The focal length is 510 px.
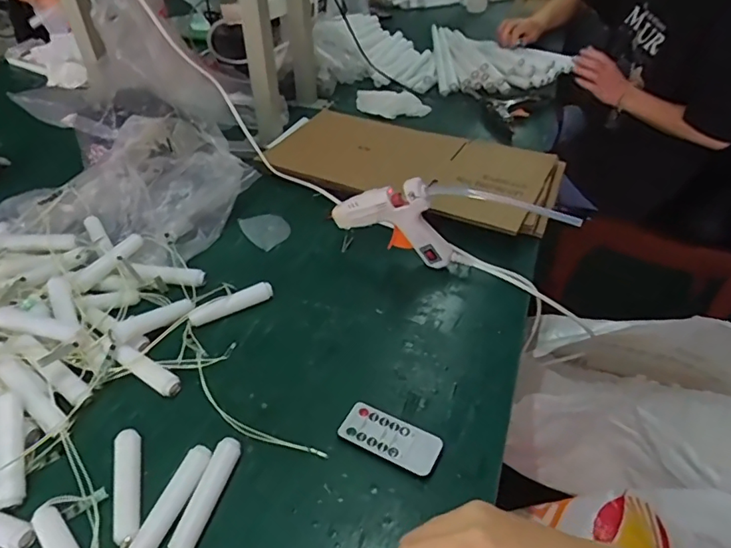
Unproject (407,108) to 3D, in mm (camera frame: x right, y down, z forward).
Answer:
(79, -310, 956)

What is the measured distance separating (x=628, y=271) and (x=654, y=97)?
506mm

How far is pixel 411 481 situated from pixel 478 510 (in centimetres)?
11.6

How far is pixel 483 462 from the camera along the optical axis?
42.0 cm

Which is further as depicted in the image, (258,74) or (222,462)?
(258,74)

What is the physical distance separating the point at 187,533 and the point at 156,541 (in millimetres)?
22

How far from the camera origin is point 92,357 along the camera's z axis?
482 millimetres

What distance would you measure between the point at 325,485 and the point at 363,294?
0.226 meters

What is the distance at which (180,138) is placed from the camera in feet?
2.251

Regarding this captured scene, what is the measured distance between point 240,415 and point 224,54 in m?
0.869

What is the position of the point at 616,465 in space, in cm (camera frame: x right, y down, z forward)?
(34.6, 26.4, 70.5)

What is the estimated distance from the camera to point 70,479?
0.406 meters

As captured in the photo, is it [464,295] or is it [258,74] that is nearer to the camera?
[464,295]

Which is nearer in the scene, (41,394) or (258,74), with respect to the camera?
(41,394)

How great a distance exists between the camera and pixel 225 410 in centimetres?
46.1

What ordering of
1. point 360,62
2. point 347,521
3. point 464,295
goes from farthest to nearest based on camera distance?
point 360,62, point 464,295, point 347,521

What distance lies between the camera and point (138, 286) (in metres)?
0.563

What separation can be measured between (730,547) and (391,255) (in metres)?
0.457

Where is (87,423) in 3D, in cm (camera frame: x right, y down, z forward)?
(-24.7, 13.2, 45.4)

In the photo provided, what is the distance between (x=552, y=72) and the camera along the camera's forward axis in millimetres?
1193

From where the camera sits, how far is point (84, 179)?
670 millimetres

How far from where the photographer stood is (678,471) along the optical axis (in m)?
0.611

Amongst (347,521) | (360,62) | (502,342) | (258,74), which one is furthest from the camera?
(360,62)
